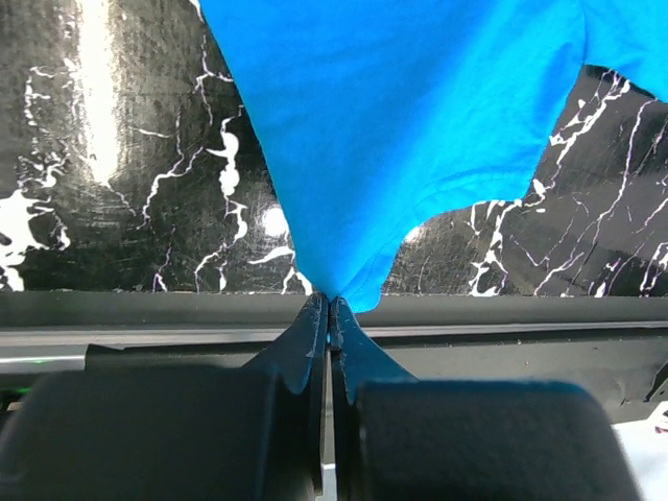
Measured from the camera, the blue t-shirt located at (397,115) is 6.6 inches away.
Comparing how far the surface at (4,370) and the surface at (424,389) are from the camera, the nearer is the surface at (424,389).
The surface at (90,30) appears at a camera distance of 5.7 inches.
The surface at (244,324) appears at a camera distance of 9.4 inches.
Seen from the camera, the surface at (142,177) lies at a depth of 6.9 inches.
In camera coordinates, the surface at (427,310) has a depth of 10.5 inches.
